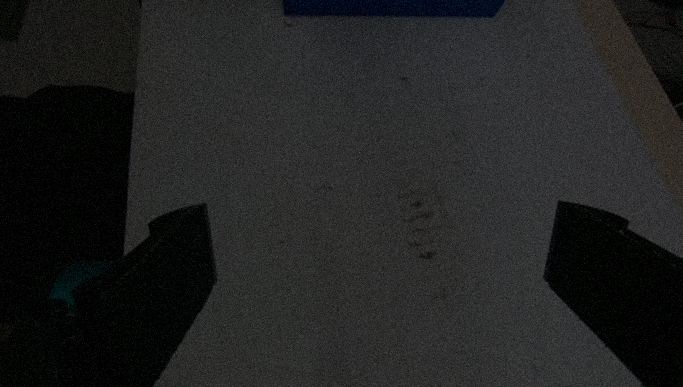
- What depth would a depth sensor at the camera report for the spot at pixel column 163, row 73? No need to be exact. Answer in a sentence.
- The scene depth at the spot at pixel column 163, row 73 is 331 mm.
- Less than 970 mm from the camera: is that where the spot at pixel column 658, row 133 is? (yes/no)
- yes
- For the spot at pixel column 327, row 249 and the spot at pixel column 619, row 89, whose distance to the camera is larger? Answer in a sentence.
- Of the spot at pixel column 327, row 249 and the spot at pixel column 619, row 89, the camera is farther from the spot at pixel column 619, row 89.
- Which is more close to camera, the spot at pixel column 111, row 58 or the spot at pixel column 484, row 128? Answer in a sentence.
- Weighing the spot at pixel column 111, row 58 against the spot at pixel column 484, row 128 for camera distance, the nearer is the spot at pixel column 484, row 128.
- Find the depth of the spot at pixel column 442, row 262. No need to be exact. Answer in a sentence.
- The camera's distance to the spot at pixel column 442, row 262 comes out to 294 mm.
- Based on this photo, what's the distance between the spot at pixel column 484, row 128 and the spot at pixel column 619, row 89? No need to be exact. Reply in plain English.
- Straight-line distance, the spot at pixel column 484, row 128 to the spot at pixel column 619, row 89: 202 mm.
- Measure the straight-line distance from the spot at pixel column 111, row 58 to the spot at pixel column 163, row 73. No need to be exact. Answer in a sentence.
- In the real scene, the spot at pixel column 111, row 58 and the spot at pixel column 163, row 73 are separated by 1066 mm, point to point.
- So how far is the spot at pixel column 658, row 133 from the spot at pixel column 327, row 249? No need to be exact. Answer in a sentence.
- The Euclidean distance from the spot at pixel column 658, row 133 to the spot at pixel column 327, row 249 measures 402 mm.
